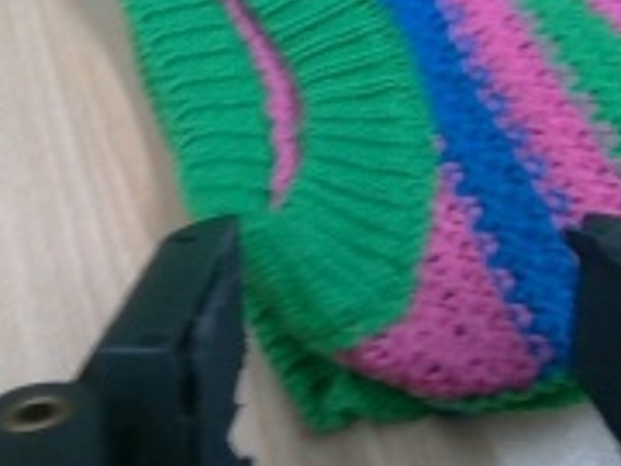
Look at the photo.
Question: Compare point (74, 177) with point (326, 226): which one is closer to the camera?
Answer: point (326, 226)

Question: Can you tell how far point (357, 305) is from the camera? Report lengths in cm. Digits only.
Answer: 9.9

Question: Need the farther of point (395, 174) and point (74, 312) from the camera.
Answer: point (74, 312)

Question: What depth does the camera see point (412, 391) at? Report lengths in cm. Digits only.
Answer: 10.0

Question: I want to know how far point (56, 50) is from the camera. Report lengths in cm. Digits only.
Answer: 15.5

